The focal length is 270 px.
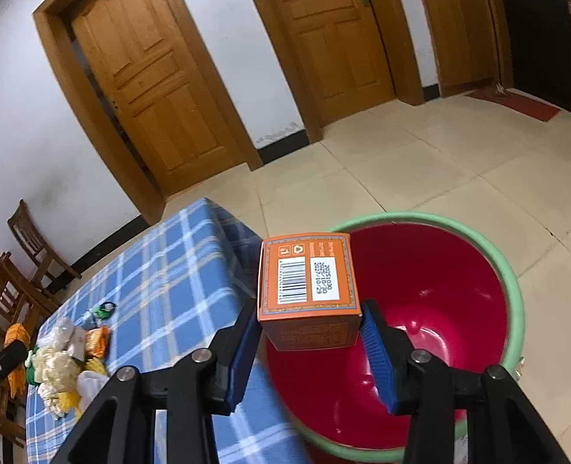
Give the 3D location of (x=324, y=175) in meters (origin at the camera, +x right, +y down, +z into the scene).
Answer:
(0.212, -0.305, 1.425)

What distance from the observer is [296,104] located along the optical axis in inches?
63.51

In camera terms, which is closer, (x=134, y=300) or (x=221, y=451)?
(x=221, y=451)

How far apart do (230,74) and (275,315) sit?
1669 mm

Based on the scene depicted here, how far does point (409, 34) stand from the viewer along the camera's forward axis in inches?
53.60

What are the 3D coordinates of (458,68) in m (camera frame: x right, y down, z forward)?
(1.362, -1.352, 1.532)

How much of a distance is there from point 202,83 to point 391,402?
1.934m

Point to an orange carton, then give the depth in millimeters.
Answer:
(309, 283), 113 millimeters

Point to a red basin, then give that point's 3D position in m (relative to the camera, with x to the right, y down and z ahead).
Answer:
(418, 327), at (0.214, 0.156, 0.378)

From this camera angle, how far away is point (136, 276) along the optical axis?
0.366 metres

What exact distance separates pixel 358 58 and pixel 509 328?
83.62 inches

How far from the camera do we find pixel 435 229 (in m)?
0.239

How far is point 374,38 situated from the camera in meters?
1.598

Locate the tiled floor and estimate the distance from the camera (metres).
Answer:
(440, 161), 1.152 metres

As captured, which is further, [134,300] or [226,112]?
[226,112]

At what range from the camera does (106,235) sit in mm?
1854

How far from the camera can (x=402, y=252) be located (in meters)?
0.293

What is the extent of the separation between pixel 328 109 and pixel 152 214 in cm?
155.7

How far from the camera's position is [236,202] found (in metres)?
1.591

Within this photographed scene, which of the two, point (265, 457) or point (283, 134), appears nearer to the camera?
point (265, 457)
